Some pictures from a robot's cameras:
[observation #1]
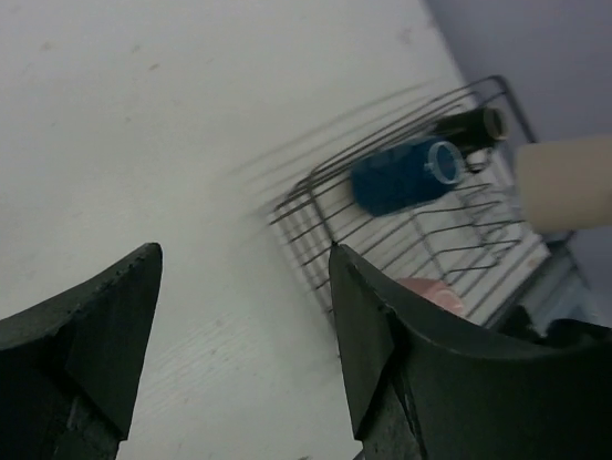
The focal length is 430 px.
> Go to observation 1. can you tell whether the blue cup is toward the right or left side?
right
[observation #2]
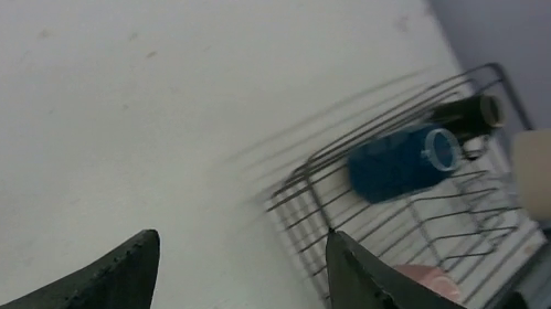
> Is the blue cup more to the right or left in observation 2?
right
